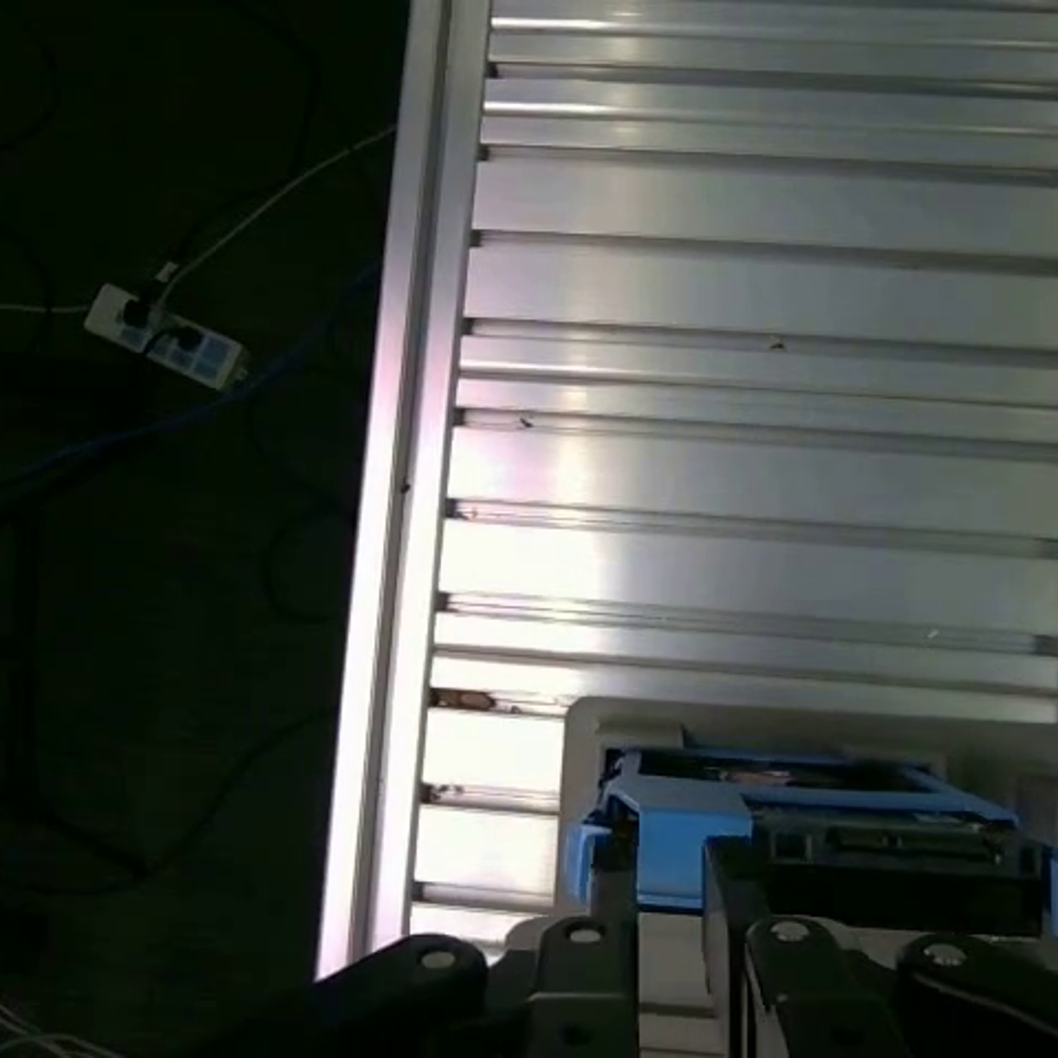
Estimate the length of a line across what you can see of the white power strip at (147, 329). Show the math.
Actual size ≈ 24.6 cm
Edge pixels: (94, 305), (244, 374)
Apparent size = √((244 - 94)² + (374 - 305)²) = 165 px
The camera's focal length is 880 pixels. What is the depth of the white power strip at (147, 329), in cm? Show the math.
Distance from the camera = focal length × actual size / apparent size = 880 × 24.6 / 165 = 131.2 cm
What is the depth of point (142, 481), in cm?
124.3
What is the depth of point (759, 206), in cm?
37.9
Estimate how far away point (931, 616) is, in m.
0.358
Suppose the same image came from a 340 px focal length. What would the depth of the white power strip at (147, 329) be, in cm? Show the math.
Distance from the camera = focal length × actual size / apparent size = 340 × 24.6 / 165 = 50.7 cm
